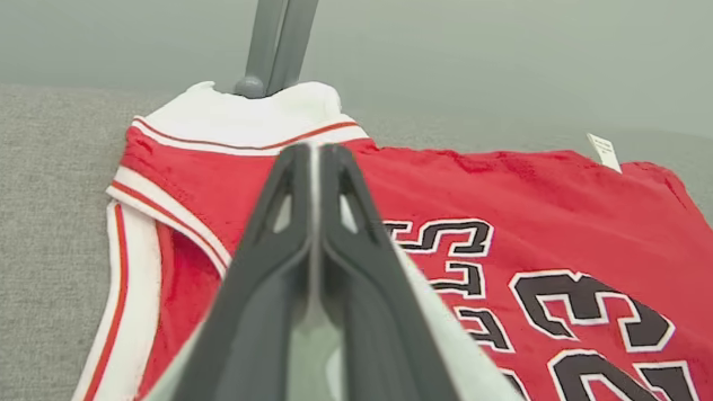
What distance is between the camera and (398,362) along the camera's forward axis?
6.9 centimetres

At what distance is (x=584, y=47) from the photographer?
851 millimetres

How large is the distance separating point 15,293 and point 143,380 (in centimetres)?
7.0

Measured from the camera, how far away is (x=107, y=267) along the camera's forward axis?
0.245 meters

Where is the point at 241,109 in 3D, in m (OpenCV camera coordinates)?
(-0.080, -0.065, 0.377)

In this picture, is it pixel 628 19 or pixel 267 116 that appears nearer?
pixel 267 116

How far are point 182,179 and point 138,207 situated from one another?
31 mm

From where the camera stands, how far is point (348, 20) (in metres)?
0.702

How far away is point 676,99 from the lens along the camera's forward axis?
99.2 cm

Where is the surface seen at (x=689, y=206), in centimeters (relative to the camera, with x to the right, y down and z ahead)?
(25.1, 0.3, 44.0)

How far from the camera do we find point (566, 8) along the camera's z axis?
2.603 ft

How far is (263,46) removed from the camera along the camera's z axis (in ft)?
2.256

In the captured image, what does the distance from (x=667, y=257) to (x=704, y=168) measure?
0.766ft

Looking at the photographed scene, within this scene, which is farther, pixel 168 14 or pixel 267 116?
pixel 168 14

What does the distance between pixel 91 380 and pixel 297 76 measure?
575 millimetres

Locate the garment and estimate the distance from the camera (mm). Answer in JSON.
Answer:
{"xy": [591, 241], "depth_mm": 354}

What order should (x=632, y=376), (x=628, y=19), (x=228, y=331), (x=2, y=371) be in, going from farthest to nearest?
(x=628, y=19) → (x=632, y=376) → (x=2, y=371) → (x=228, y=331)

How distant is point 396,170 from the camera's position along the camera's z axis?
351 mm
